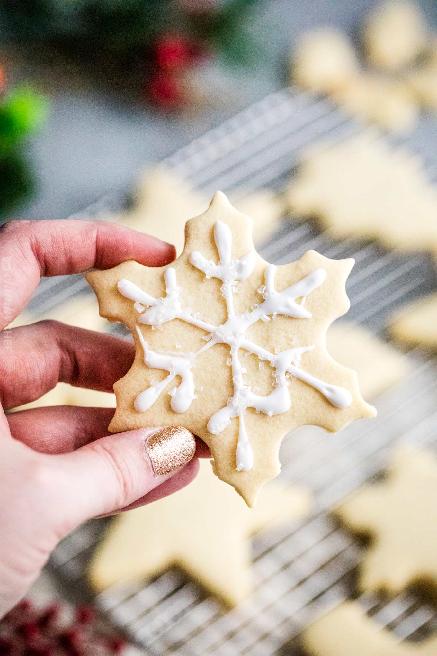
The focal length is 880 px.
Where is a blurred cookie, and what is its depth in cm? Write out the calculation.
Position in the image: (194, 536)
Opposite edges: (90, 564), (308, 507)
Size in pixels = sqrt((308 - 90)**2 + (564 - 507)**2) = 225 px
True size ~ 8.2 cm
Distance from the camera = focal length * true size / size in pixels = 880 * 8.2 / 225 = 32.1 cm
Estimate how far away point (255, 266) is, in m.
0.253
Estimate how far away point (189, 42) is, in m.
0.400
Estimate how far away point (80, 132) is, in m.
0.402
